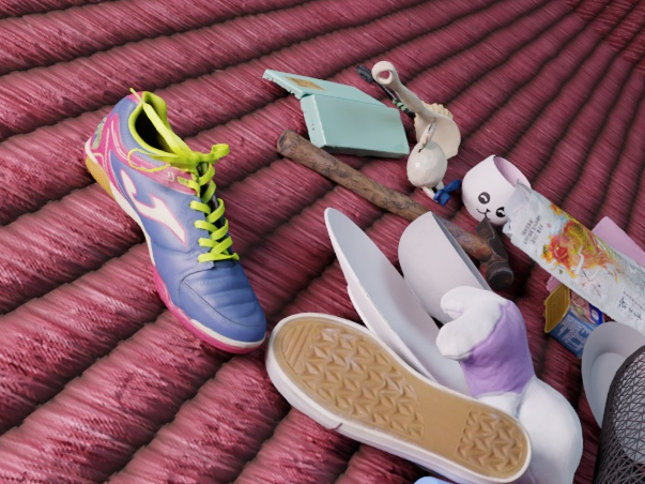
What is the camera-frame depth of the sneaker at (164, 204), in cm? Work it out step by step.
Edge pixels: (123, 97), (263, 341)
Physical size across the view: about 22.8 cm
Apparent size = sqrt((263 - 123)^2 + (341 - 97)^2) = 281 px
Focal length: about 980 px
Depth = focal length * physical size / apparent size = 980 * 22.8 / 281 = 79.5 cm
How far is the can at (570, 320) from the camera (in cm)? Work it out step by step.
Edge pixels: (544, 300), (590, 334)
Physical size across the view: about 7.2 cm
Apparent size = sqrt((590 - 544)^2 + (334 - 300)^2) = 57 px
Depth = focal length * physical size / apparent size = 980 * 7.2 / 57 = 123.8 cm
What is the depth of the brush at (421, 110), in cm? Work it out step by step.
Edge pixels: (383, 60), (452, 157)
Physical size across the view: about 15.3 cm
Apparent size = sqrt((452 - 383)^2 + (157 - 60)^2) = 119 px
Depth = focal length * physical size / apparent size = 980 * 15.3 / 119 = 126.0 cm
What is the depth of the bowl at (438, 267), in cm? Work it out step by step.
Edge pixels: (431, 211), (485, 289)
Physical size across the view: about 9.9 cm
Apparent size = sqrt((485 - 431)^2 + (289 - 211)^2) = 95 px
Depth = focal length * physical size / apparent size = 980 * 9.9 / 95 = 102.1 cm
